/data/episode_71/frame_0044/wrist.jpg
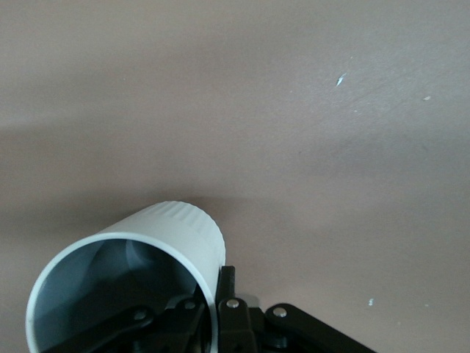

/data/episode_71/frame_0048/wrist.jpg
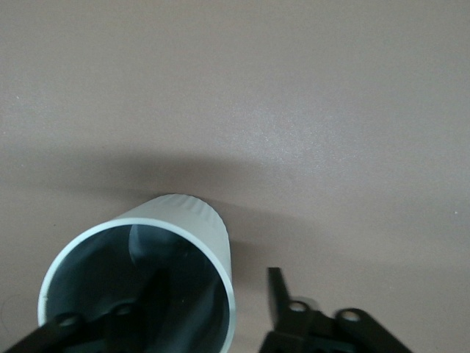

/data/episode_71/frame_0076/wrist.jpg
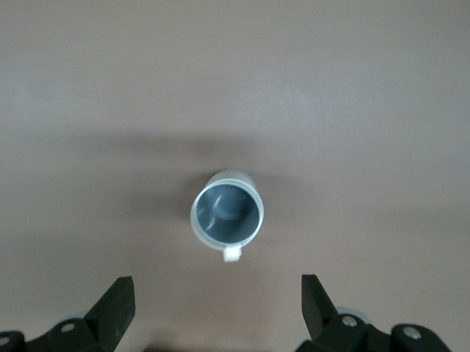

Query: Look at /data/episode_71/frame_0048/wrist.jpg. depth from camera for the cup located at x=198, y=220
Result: 157 mm
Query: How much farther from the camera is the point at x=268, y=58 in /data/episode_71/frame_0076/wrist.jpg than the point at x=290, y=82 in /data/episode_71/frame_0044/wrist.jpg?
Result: 161 mm
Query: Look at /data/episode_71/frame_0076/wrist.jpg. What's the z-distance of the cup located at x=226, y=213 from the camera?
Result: 419 mm
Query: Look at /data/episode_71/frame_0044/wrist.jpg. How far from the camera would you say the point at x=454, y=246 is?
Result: 233 mm
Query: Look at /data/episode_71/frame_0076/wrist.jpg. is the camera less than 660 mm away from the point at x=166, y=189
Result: yes
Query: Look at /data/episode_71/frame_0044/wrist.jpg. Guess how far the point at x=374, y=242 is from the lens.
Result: 235 mm
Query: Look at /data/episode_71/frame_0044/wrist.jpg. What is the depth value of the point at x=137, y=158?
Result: 224 mm
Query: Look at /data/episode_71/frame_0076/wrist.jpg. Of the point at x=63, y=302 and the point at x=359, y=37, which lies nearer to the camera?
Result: the point at x=359, y=37
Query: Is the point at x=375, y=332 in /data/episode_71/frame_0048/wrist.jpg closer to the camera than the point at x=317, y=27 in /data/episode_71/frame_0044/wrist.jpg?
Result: yes
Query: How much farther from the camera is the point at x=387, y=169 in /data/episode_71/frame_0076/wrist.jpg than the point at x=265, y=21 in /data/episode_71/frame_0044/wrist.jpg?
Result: 192 mm
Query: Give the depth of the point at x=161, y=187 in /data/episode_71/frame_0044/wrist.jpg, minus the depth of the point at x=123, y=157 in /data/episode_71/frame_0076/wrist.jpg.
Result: -188 mm
